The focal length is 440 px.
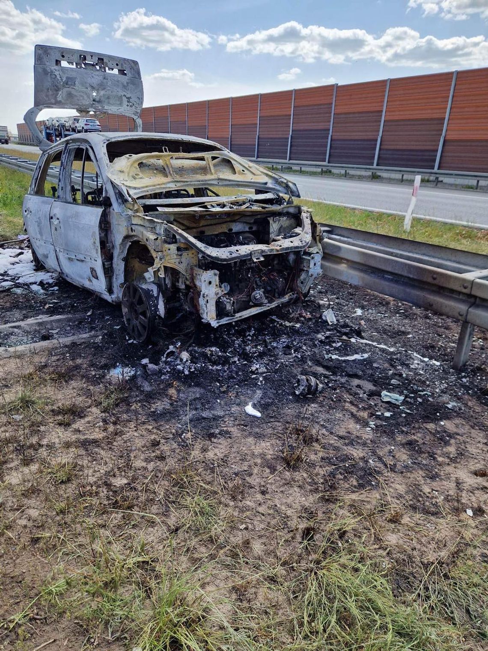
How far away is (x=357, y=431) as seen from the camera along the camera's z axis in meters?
3.11

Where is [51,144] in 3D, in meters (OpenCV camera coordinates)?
(-2.68, -2.51, 6.14)

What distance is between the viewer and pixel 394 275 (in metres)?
3.90

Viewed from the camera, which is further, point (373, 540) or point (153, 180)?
point (153, 180)

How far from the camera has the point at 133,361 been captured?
4074mm

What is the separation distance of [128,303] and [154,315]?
1.40 ft

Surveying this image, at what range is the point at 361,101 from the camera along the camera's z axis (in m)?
26.2

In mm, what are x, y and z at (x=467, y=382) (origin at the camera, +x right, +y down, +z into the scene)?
(1867, 474, 3682)

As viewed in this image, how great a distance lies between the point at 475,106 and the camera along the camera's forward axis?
69.2ft

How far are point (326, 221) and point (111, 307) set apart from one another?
5.06 m

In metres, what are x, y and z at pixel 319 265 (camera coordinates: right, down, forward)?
(0.79, -0.62, 4.59)

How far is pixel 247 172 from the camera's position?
525 centimetres

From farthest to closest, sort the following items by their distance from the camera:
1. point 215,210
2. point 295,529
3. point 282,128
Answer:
1. point 282,128
2. point 215,210
3. point 295,529

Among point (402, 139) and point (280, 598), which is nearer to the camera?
point (280, 598)

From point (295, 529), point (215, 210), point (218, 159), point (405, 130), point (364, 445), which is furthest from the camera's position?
point (405, 130)

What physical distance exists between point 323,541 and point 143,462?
1201 mm

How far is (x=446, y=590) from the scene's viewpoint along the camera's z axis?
1969 mm

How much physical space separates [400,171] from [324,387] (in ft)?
65.5

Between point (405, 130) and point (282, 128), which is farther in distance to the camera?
point (282, 128)

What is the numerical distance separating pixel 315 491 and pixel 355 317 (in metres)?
2.88

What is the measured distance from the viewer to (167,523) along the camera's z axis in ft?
7.64

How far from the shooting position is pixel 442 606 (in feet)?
6.29

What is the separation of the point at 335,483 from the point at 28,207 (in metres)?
5.42
